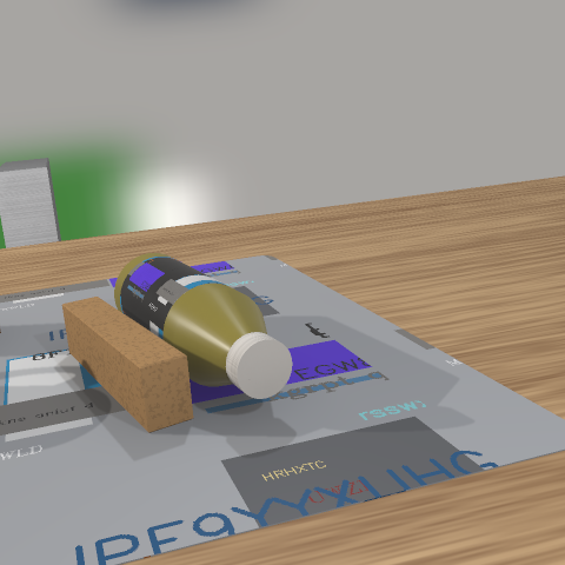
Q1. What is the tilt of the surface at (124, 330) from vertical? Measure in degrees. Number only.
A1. 90

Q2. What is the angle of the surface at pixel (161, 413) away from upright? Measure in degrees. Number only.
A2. 0

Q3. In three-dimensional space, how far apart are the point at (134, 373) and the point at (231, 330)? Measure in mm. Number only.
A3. 53

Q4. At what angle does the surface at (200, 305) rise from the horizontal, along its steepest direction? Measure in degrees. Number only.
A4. 34

